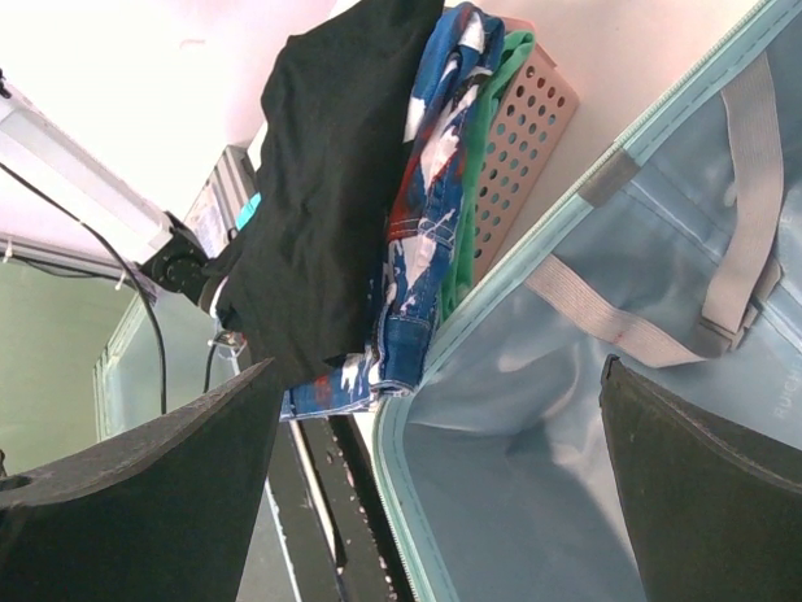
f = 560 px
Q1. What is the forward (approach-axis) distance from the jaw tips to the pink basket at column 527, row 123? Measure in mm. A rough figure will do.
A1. approx. 290mm

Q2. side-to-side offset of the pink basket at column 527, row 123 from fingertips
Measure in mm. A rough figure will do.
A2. 63mm right

